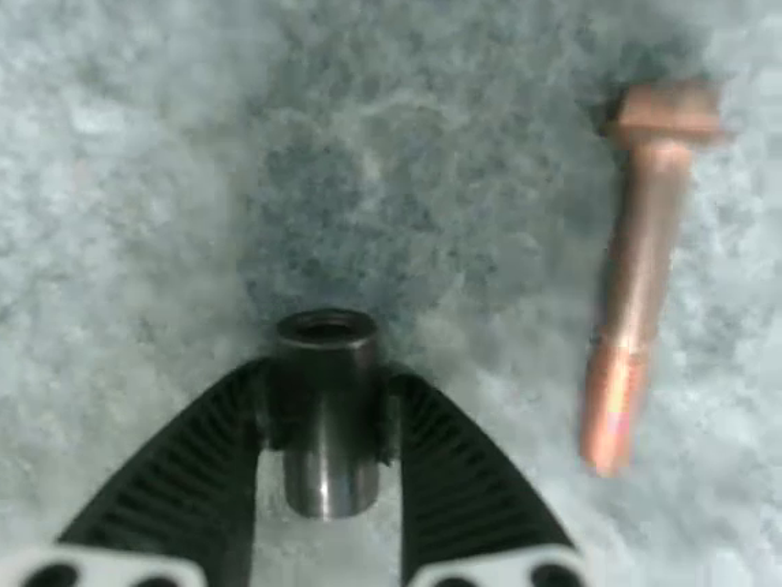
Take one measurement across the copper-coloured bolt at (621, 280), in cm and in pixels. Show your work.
Actual size ≈ 6.3 cm
Edge pixels: (581, 417), (680, 81)
Apparent size = √((680 − 581)² + (417 − 81)²) = 350 px
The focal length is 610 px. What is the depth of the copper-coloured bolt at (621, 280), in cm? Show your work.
Depth = focal length × actual size ÷ apparent size = 610 × 6.3 ÷ 350 = 11.0 cm
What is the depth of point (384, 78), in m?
0.100
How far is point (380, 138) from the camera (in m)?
0.103
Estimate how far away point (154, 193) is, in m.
0.104
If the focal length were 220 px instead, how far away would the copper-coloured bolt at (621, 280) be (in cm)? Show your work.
Depth = focal length × actual size ÷ apparent size = 220 × 6.3 ÷ 350 = 4.0 cm
